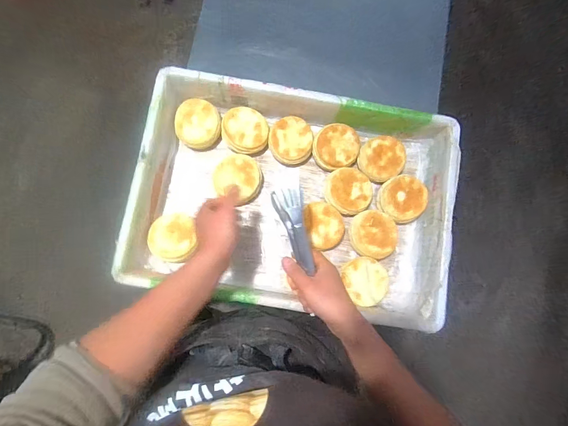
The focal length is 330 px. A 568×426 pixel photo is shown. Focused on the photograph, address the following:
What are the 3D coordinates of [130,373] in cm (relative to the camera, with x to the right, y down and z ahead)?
(-16.4, 17.2, 34.9)

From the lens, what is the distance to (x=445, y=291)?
23.18 inches

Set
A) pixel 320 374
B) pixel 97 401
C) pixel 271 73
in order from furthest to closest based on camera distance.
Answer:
pixel 271 73 → pixel 320 374 → pixel 97 401

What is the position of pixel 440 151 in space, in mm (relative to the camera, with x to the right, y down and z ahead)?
(319, -125, 668)

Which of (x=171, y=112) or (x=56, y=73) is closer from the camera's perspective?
(x=171, y=112)

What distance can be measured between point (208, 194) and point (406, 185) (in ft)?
1.40

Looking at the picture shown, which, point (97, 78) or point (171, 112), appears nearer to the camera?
point (171, 112)

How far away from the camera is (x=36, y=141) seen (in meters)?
1.67

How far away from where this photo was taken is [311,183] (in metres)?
0.71

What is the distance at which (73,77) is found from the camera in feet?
5.51

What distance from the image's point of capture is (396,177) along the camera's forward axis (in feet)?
2.23

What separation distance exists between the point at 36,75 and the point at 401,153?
1851mm

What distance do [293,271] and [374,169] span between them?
1.012 feet

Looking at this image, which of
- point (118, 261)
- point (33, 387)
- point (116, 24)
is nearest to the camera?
point (33, 387)

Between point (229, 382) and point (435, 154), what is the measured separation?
23.04 inches

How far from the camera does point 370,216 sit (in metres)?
0.67

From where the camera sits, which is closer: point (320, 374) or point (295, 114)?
point (320, 374)

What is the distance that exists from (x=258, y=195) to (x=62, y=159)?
1.55 m

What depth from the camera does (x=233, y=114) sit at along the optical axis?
2.235 feet

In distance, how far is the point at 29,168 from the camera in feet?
5.34

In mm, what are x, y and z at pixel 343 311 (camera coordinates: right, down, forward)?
(84, 141, 463)

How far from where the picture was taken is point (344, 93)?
33.77 inches

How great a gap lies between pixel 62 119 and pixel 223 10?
1.39 meters
